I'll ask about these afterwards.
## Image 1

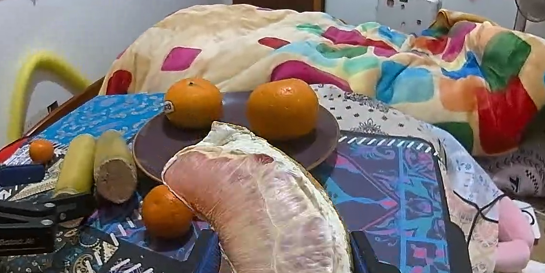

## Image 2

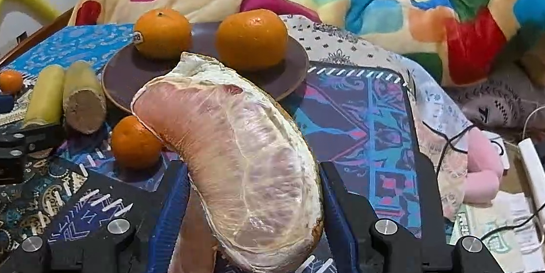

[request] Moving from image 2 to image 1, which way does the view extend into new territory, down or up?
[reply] up
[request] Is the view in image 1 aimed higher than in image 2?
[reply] yes
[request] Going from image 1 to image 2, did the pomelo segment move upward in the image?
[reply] yes
